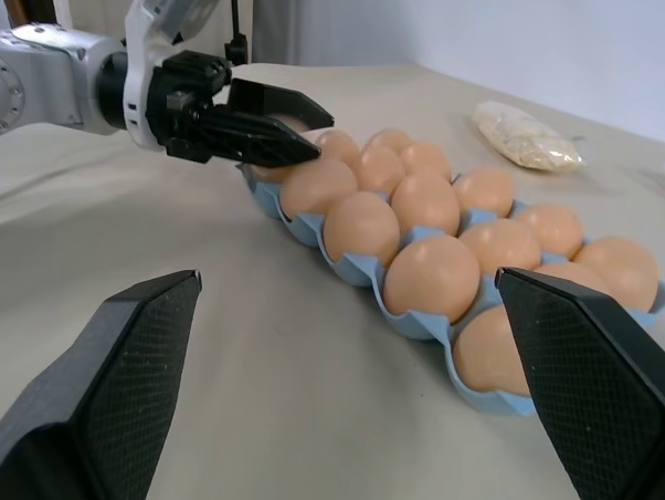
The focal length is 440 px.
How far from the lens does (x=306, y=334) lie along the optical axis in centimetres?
22.2

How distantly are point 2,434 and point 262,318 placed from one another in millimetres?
178

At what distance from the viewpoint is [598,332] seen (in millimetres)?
68

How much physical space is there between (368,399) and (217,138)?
0.172 meters

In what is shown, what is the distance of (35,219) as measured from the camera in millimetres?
292

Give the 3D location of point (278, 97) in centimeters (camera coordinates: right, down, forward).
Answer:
(-3.8, -10.8, 30.7)

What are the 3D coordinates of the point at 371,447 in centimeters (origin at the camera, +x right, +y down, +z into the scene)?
(1.5, 7.7, 17.0)

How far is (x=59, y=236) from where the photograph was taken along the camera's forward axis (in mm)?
278

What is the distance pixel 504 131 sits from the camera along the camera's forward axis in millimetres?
490

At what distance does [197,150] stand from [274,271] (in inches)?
3.53

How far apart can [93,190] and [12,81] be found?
3.80 inches

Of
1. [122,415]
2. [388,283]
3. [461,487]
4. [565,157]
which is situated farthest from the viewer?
[565,157]

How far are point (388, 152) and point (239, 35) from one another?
871mm

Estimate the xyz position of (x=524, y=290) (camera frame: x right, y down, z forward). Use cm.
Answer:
(4.1, 0.9, 9.3)

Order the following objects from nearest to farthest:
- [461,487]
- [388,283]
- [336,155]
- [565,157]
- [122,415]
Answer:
1. [122,415]
2. [461,487]
3. [388,283]
4. [336,155]
5. [565,157]

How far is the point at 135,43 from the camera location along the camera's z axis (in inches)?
9.49

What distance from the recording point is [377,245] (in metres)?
0.237

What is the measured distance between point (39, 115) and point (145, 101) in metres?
0.074

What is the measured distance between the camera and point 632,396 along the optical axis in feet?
0.199

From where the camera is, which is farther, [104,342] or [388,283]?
[388,283]

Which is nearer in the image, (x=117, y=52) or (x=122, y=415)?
(x=122, y=415)

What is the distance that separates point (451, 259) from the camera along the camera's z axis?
214 mm

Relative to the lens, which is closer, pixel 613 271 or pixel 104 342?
pixel 104 342
